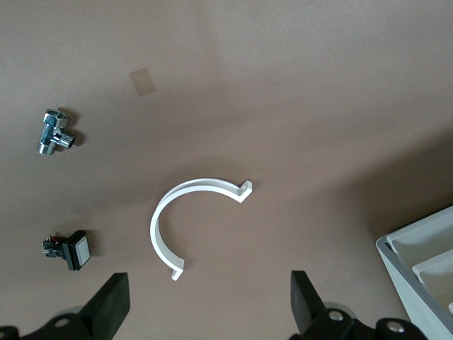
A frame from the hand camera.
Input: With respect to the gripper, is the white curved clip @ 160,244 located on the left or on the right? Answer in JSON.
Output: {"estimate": "left"}
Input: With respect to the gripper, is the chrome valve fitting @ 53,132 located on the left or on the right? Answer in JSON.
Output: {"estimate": "left"}
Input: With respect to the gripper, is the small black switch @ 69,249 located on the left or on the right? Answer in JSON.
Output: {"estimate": "left"}
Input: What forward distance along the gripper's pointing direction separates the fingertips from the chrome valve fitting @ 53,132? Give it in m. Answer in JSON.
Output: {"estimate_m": 0.183}
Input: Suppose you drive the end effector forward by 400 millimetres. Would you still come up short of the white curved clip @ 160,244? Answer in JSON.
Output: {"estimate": false}
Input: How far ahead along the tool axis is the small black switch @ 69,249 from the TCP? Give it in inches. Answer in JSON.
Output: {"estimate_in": 8.7}
